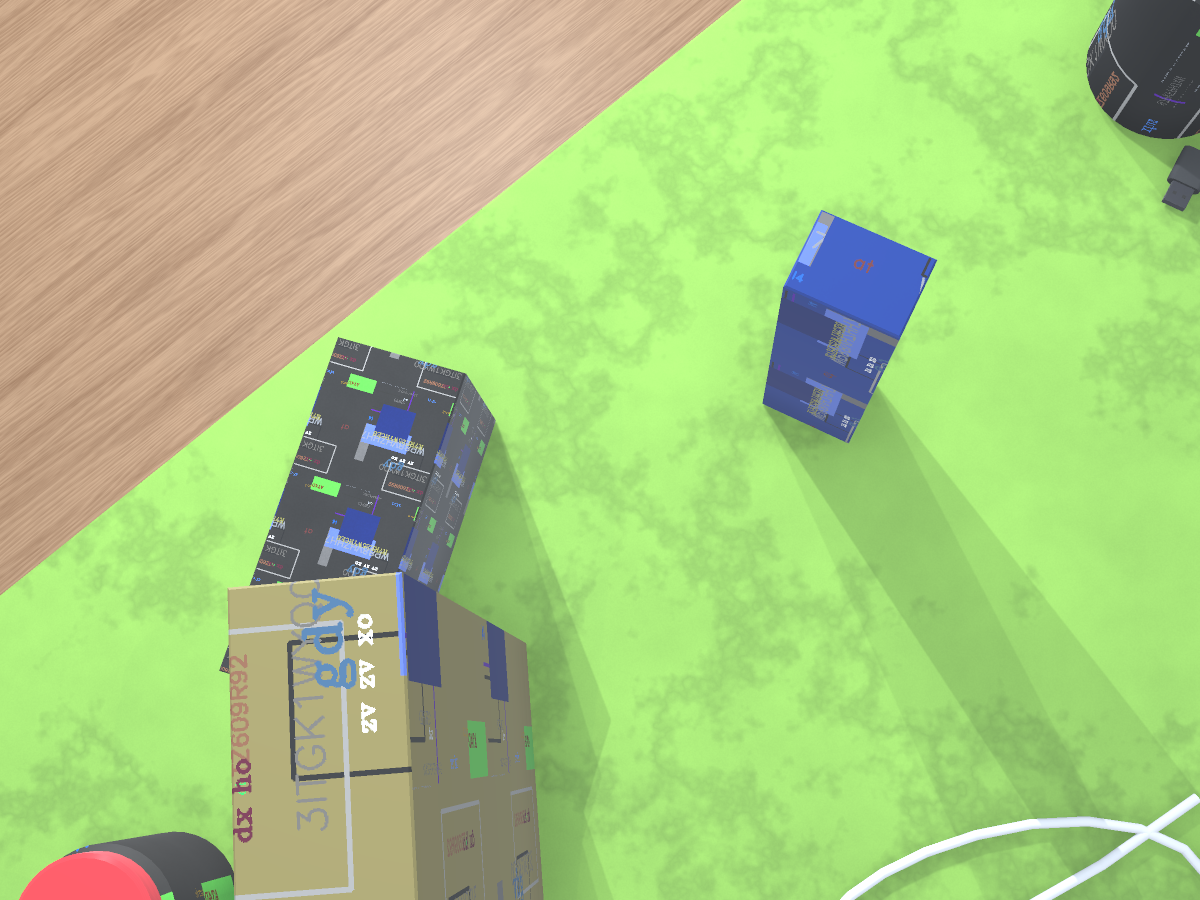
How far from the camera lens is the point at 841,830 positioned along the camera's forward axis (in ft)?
2.212

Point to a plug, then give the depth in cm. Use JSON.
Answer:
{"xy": [1183, 179], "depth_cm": 72.3}

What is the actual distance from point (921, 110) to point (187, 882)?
1.775 feet

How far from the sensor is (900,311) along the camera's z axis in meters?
0.530

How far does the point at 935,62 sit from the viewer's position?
0.755 metres

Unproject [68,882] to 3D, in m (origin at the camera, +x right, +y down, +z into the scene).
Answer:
(-0.227, 0.185, 0.588)

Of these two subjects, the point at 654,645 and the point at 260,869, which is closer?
the point at 260,869

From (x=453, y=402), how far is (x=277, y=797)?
0.266 metres

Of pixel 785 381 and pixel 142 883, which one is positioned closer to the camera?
pixel 142 883

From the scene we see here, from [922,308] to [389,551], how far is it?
0.310 m

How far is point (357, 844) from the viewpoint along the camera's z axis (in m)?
0.395

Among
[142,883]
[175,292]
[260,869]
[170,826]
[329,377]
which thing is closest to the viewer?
[260,869]

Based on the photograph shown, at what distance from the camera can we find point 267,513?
72.9 cm

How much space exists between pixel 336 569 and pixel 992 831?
33.8 cm

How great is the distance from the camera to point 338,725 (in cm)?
40.3

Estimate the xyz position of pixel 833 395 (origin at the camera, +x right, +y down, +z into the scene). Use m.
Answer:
(0.109, -0.026, 0.644)

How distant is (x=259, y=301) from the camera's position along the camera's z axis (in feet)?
5.428

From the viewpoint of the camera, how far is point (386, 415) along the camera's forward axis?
635 millimetres
